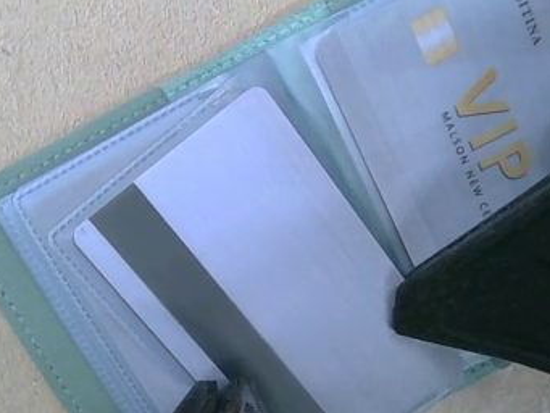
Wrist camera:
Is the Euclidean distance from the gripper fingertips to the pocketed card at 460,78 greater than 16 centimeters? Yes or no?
no
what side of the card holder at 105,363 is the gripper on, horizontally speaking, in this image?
right
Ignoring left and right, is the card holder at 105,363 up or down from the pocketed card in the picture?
down
